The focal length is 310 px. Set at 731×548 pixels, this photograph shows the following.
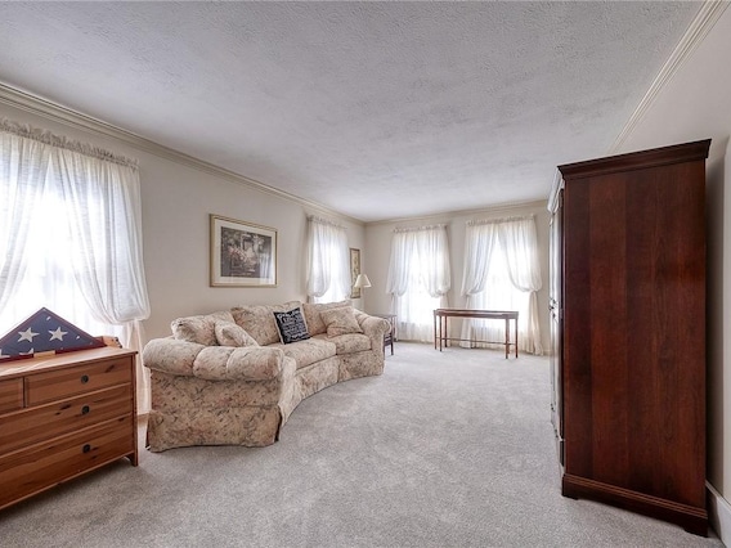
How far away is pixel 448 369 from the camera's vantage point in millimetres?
4224

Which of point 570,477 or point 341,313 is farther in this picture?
point 341,313

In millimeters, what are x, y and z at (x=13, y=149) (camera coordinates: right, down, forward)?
(-2365, -835, 2103)

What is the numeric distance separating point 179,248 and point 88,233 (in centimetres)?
78

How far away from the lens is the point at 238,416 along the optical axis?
228 cm

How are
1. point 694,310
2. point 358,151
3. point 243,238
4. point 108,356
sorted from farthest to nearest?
point 243,238, point 358,151, point 108,356, point 694,310

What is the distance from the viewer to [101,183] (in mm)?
2539

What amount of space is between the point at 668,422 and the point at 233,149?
372cm

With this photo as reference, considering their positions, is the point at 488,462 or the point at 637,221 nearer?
the point at 637,221

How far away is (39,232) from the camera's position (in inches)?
87.9

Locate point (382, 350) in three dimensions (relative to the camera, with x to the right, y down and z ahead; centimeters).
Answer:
(24, 103, 418)

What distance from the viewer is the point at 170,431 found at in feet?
7.37

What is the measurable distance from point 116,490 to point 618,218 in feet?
10.4

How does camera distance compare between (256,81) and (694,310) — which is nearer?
(694,310)

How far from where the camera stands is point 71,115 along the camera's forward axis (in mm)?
2370

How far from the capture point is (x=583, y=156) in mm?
3232

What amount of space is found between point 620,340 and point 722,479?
706 mm

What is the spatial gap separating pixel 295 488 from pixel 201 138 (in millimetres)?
2865

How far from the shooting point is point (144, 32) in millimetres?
1603

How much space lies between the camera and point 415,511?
1.59 meters

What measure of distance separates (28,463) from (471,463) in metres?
2.52

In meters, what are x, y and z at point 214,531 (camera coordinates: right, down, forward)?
(-0.72, 1.23, 1.48)

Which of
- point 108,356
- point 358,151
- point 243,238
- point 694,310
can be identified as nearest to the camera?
point 694,310
